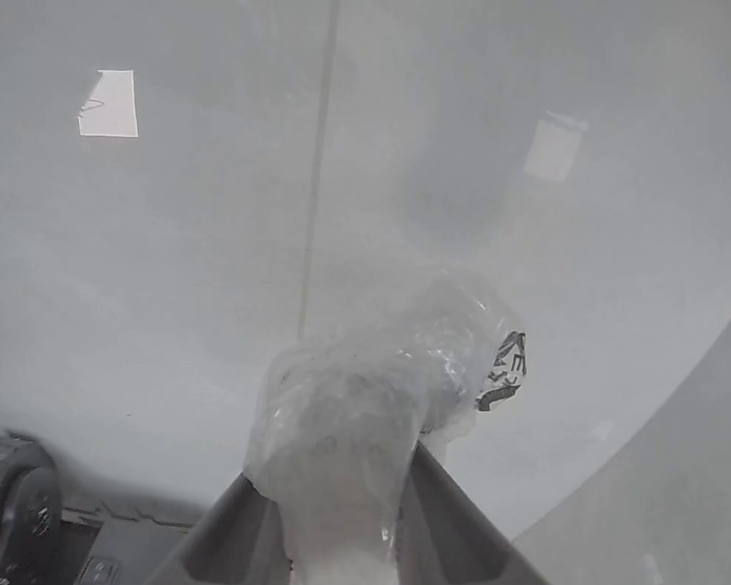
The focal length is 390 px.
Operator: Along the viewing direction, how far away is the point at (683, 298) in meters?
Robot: About 0.266 m
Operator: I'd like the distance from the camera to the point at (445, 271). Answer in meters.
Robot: About 0.215 m
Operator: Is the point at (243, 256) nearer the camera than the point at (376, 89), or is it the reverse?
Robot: The point at (376, 89)
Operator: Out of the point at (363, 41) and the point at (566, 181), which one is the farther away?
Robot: The point at (566, 181)
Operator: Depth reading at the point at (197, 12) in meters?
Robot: About 0.122 m
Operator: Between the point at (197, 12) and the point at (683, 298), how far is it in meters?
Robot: About 0.378 m
